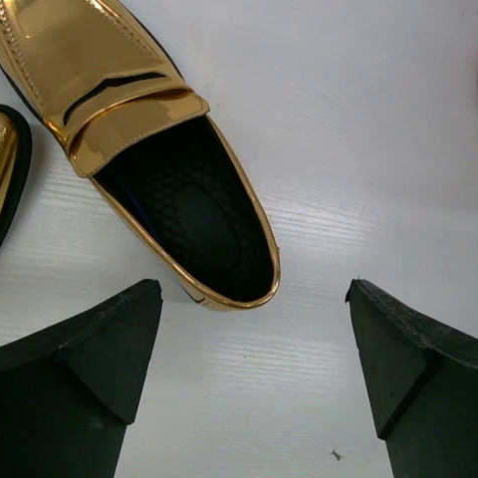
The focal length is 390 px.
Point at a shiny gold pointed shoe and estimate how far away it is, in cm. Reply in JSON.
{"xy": [134, 131], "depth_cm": 19.9}
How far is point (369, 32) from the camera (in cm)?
33.4
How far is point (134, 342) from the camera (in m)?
0.121
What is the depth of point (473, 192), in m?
0.376
